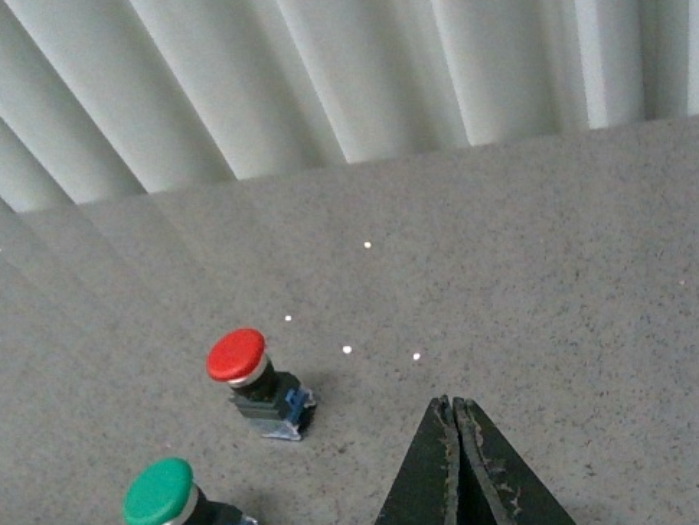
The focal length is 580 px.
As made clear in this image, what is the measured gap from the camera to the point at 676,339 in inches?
12.64

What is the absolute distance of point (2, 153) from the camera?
0.816 metres

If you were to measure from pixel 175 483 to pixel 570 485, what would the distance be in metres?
0.198

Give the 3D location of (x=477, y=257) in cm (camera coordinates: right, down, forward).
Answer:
(10.0, -0.4, 44.0)

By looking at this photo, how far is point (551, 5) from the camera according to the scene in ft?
1.648

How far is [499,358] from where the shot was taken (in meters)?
0.360

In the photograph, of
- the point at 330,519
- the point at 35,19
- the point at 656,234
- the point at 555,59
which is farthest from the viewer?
the point at 35,19

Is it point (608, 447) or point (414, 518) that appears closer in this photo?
point (414, 518)

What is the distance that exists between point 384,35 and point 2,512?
512mm

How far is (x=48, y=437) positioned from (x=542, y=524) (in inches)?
19.54

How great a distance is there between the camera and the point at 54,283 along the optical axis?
675 millimetres

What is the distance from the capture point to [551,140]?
0.526 m

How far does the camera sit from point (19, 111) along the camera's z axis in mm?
744

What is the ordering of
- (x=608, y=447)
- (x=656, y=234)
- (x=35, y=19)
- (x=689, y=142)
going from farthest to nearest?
(x=35, y=19), (x=689, y=142), (x=656, y=234), (x=608, y=447)

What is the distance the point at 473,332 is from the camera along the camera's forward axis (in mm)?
385

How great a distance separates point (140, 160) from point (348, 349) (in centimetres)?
45.5

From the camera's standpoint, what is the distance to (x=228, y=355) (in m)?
0.338

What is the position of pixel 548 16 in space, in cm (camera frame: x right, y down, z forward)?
(17.8, -22.0, 51.0)

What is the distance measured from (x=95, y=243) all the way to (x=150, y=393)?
0.322 meters

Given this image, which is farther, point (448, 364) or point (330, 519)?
point (448, 364)

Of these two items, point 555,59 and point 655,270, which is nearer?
point 655,270

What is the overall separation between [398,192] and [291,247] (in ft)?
0.374

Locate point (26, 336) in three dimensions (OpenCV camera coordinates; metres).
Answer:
(-0.332, 0.077, 0.607)
